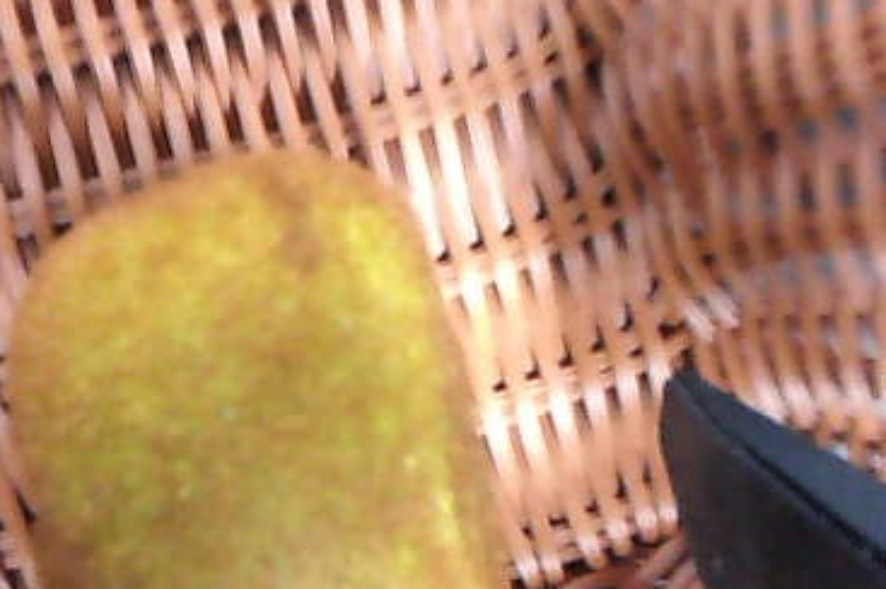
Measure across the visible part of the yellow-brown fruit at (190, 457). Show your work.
Real size ≈ 5.0 cm
Edge pixels: (22, 479), (477, 422)
Size in the image = √((477 − 22)² + (479 − 422)²) = 459 px
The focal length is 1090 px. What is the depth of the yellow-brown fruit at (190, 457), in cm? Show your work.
Depth = focal length × real size ÷ size in the image = 1090 × 5.0 ÷ 459 = 11.9 cm
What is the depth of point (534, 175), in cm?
16.4
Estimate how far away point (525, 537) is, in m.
0.163
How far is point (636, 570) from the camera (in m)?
0.164
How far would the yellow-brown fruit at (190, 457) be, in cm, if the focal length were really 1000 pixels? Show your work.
Depth = focal length × real size ÷ size in the image = 1000 × 5.0 ÷ 459 = 10.9 cm
